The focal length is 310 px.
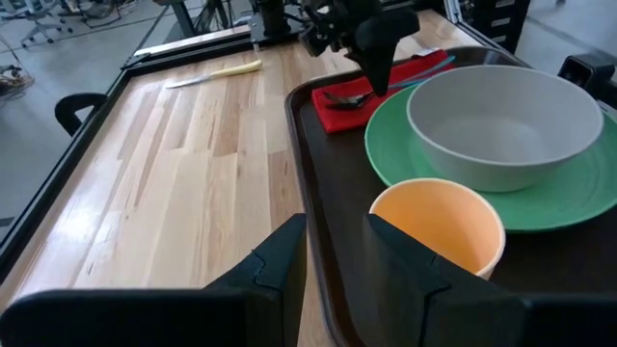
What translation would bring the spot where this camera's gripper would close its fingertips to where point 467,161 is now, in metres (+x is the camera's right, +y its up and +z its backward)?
(0.129, 0.032, -0.167)

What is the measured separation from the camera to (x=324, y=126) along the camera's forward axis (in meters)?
0.454

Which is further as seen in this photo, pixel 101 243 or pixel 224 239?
pixel 101 243

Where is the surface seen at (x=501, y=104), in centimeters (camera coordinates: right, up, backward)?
(23.0, 8.6, -37.2)

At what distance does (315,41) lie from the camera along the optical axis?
39.0cm

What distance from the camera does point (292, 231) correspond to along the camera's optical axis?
0.089 metres

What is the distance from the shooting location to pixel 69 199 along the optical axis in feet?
1.483

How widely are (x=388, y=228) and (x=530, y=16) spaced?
308.5cm

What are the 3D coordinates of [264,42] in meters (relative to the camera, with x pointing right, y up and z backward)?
(-0.105, 0.305, -0.713)

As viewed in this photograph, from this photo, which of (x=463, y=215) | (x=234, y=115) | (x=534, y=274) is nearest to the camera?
(x=463, y=215)

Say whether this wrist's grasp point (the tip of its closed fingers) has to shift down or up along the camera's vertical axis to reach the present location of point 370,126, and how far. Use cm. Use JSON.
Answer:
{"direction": "up", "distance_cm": 8.0}

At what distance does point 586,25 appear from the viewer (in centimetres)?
213.4

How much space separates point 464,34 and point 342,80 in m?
0.281

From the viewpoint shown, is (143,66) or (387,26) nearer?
(387,26)

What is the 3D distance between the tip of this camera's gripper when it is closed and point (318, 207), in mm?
243

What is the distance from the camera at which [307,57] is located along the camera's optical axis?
65.1 centimetres

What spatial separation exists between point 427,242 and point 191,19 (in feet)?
6.146

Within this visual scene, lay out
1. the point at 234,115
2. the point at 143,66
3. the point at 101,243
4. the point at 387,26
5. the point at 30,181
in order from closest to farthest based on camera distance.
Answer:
the point at 387,26, the point at 101,243, the point at 234,115, the point at 143,66, the point at 30,181

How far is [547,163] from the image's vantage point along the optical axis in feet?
0.834

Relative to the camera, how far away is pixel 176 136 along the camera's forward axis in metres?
0.524

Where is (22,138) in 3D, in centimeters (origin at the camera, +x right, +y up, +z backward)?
(-231.8, 30.3, -248.8)

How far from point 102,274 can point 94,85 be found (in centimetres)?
334.8

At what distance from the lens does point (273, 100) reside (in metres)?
0.551

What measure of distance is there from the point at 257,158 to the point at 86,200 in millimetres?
253

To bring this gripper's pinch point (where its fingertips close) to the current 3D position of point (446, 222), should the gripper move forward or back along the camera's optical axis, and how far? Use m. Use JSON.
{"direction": "forward", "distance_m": 0.140}

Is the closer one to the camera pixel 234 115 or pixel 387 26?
pixel 387 26

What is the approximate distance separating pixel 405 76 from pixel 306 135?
0.197 m
